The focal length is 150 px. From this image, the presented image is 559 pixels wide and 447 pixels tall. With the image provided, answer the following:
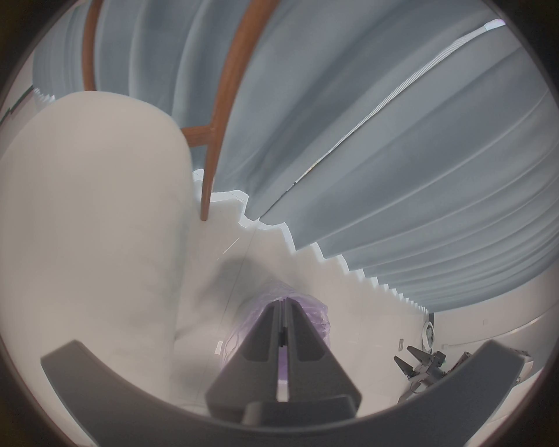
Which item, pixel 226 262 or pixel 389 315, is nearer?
pixel 226 262

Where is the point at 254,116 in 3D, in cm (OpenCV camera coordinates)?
(-5.6, -24.1, 29.6)

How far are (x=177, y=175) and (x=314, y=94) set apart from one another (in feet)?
1.096

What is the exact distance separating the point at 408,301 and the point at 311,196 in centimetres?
179.2

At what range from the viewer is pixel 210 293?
45.2 cm

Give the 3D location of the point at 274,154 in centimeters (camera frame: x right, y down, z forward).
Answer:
(-1.3, -21.1, 43.5)

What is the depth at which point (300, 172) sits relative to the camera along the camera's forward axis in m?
0.365

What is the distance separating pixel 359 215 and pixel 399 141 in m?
0.230

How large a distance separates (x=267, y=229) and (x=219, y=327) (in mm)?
430

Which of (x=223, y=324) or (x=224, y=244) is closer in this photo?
(x=223, y=324)

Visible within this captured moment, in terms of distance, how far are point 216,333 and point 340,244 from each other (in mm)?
606

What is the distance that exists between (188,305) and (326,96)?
26.89 inches

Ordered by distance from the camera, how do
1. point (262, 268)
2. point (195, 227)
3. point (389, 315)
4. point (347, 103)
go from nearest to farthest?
point (347, 103)
point (195, 227)
point (262, 268)
point (389, 315)

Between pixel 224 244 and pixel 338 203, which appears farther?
pixel 224 244

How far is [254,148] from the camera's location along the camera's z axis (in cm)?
40.1

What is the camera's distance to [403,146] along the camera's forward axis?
0.933 ft

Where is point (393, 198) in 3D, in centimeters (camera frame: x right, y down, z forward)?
(28.8, -6.2, 32.3)

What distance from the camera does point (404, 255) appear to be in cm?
54.9

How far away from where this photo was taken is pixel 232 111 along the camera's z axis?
0.878ft

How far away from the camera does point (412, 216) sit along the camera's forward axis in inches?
15.62

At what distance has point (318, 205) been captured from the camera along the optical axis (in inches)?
21.28

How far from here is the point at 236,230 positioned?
23.16 inches

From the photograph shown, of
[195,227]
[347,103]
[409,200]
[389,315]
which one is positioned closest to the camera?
[347,103]
